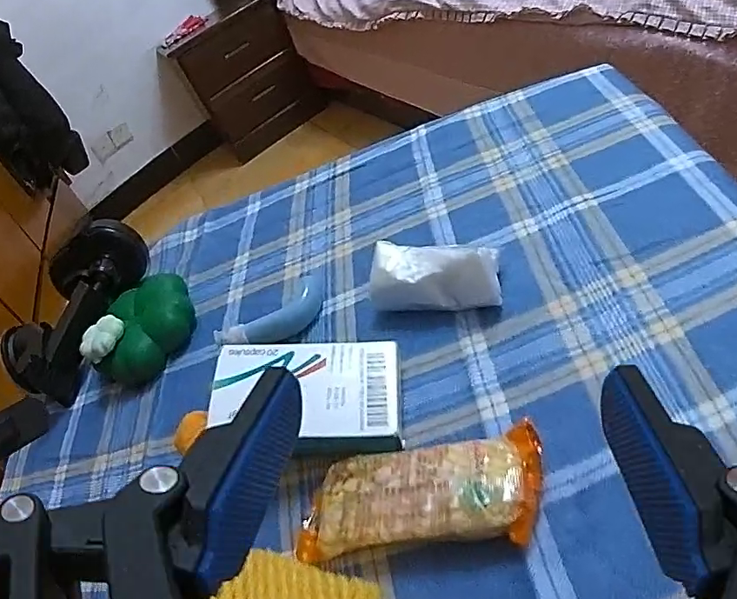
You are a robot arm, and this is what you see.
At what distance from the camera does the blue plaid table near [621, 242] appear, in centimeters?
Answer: about 25 centimeters
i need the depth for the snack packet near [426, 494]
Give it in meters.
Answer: about 0.19 meters
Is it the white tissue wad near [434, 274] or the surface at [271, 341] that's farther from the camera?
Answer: the surface at [271, 341]
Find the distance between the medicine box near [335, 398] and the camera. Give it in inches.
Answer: about 9 inches
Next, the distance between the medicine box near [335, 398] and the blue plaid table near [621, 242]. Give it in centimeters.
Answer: about 16 centimeters
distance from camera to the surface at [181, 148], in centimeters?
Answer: about 208 centimeters
